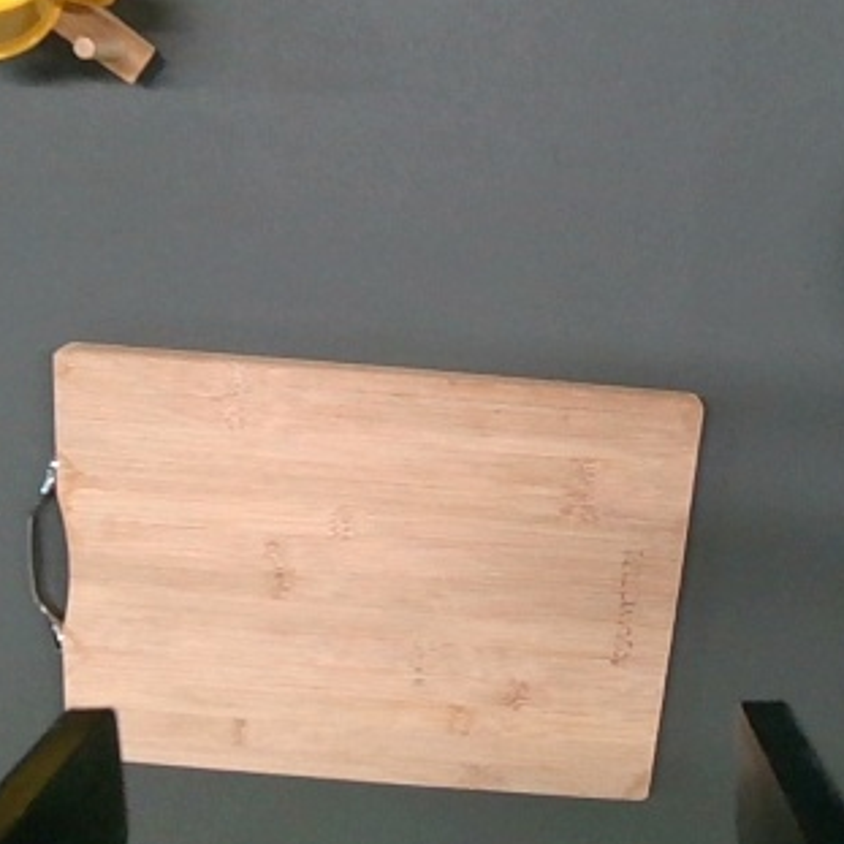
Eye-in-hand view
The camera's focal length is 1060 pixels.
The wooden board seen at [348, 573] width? Approximately 32.3 centimetres.
